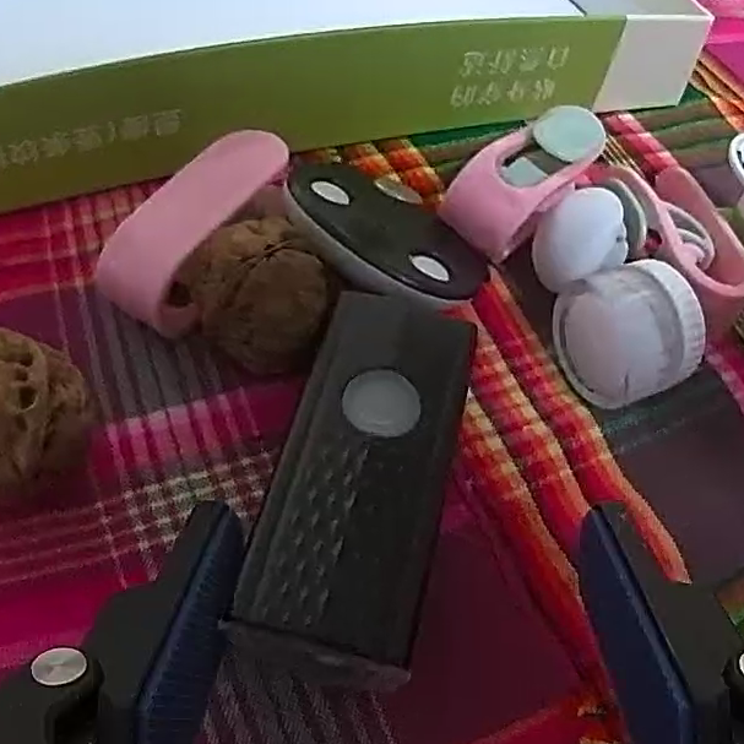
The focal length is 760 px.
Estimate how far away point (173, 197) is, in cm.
14.4
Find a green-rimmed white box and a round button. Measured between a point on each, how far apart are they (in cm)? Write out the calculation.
Green-rimmed white box: pixel (59, 37), depth ~ 21.0 cm
Round button: pixel (380, 402), depth ~ 11.5 cm
Offset across the image ~ 14.9 cm
Depth offset = 21.0 - 11.5 = 9.5 cm
Distance = sqrt(offset across the image**2 + depth offset**2) = sqrt(14.9**2 + 9.5**2) = 17.7 cm
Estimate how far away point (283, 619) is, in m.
0.092
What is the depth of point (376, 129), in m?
0.191
